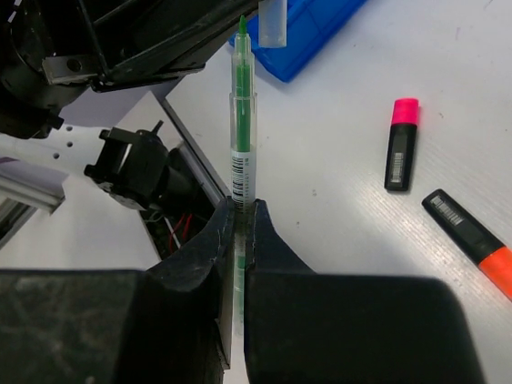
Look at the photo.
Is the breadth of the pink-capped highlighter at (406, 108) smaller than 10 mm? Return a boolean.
false
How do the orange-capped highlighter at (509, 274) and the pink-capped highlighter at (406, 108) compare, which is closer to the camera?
Pretty sure it's the orange-capped highlighter.
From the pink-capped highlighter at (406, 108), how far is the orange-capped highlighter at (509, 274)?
Best guess: 7.3 in.
